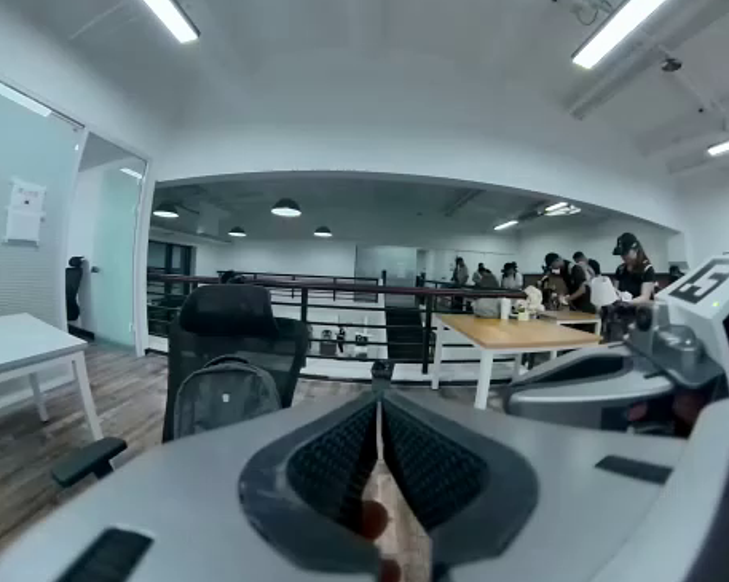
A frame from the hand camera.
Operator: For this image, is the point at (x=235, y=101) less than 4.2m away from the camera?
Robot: yes
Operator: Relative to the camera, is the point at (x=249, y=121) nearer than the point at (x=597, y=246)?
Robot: yes
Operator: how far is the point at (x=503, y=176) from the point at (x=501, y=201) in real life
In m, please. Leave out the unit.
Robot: 3.42
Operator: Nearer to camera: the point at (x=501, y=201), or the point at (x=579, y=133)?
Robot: point at (x=579, y=133)
